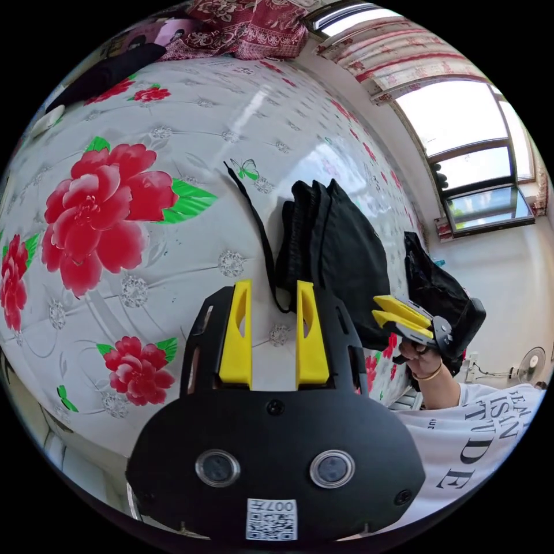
The point at (256, 345) or the point at (302, 157): which one is farther away from the camera?
It's the point at (302, 157).
how much deeper in the frame is the point at (414, 244) than the point at (227, 209)
Something like 49.2 centimeters.
distance the point at (414, 244) and the point at (395, 235)
The distance is about 21.8 centimeters.
In terms of distance to the camera, which is greater: the point at (395, 235) or the point at (229, 359)?
The point at (395, 235), by depth.
Tell me the distance from the camera to the point at (398, 273).
The point at (398, 273) sits about 56.0 centimeters away.
What is the Euclidean distance between the point at (256, 345) and the point at (229, 359)?
It's about 13.2 centimeters.
